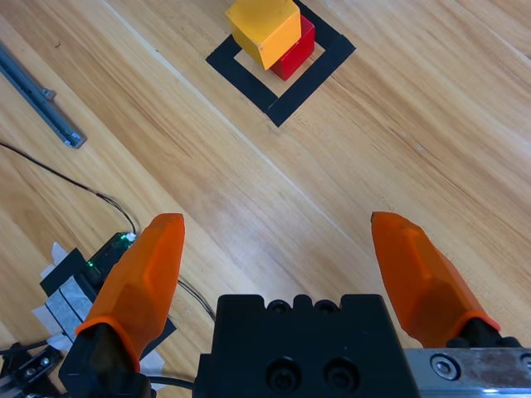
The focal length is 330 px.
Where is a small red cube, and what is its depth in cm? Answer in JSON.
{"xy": [297, 54], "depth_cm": 28.2}
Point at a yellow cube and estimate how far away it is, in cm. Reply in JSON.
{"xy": [264, 25], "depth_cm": 23.2}
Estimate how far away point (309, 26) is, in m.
0.27
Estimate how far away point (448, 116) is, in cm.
28.4
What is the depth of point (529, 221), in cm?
27.0
